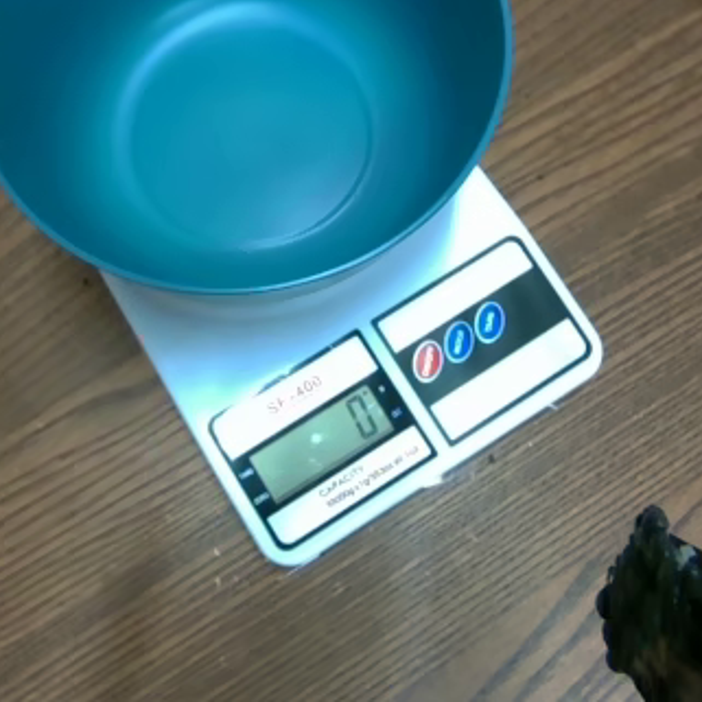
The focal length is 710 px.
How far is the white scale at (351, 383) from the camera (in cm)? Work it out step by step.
Actual size ≈ 15.1 cm
Edge pixels: (191, 428), (528, 233)
Apparent size = sqrt((528 - 191)^2 + (428 - 233)^2) = 389 px
Depth = focal length * actual size / apparent size = 710 * 15.1 / 389 = 27.6 cm
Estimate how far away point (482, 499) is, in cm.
27.3
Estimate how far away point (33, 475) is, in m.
0.28
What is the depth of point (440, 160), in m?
0.23
